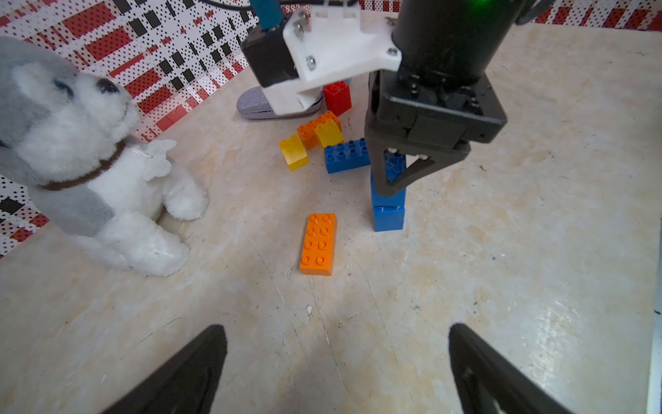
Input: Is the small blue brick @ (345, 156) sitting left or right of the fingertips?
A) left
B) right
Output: B)
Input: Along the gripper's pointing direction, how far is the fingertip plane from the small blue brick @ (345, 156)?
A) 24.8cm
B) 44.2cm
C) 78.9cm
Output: A)
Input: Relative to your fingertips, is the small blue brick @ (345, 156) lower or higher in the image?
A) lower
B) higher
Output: B)
